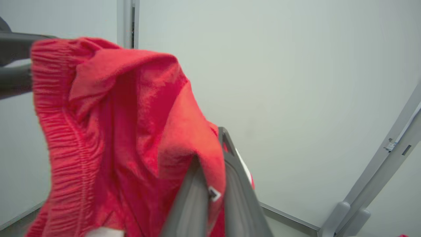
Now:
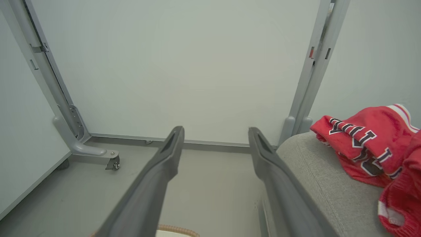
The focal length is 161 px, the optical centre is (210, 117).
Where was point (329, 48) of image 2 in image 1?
[410, 145]
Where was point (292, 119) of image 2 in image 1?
[347, 205]
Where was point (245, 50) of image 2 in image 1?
[312, 121]
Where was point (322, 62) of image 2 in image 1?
[398, 157]
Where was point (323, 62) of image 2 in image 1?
[399, 157]
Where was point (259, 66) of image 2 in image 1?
[323, 140]
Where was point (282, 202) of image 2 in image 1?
on the gripper
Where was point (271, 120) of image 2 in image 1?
[321, 198]
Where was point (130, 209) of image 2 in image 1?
on the gripper
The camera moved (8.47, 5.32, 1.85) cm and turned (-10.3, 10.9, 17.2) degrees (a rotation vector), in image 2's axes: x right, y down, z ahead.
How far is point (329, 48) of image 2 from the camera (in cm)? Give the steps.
In image 1: (410, 145)
Lens distortion: too large to triangulate
Depth by eye ≈ 47.9 cm
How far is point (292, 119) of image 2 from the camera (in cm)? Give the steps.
In image 1: (347, 205)
Lens distortion: too large to triangulate
Depth by eye ≈ 59.7 cm
